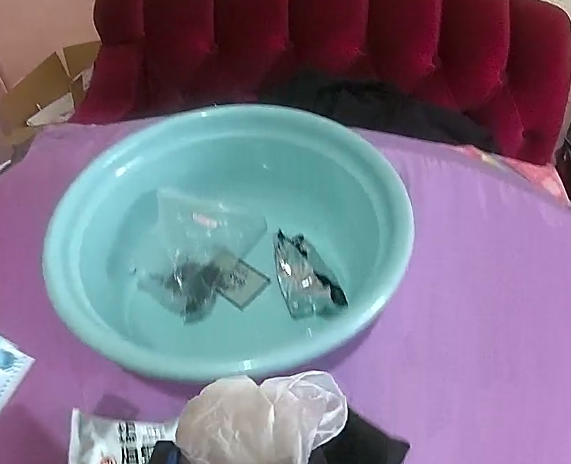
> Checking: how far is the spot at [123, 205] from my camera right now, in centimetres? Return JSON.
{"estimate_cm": 37}
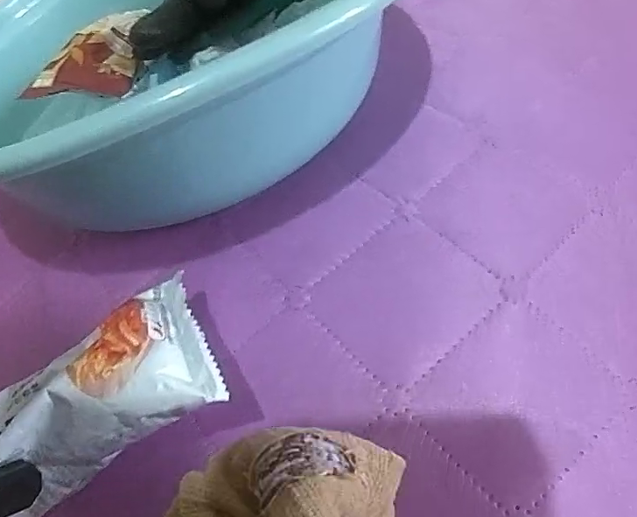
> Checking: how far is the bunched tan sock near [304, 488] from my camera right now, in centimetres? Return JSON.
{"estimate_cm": 10}
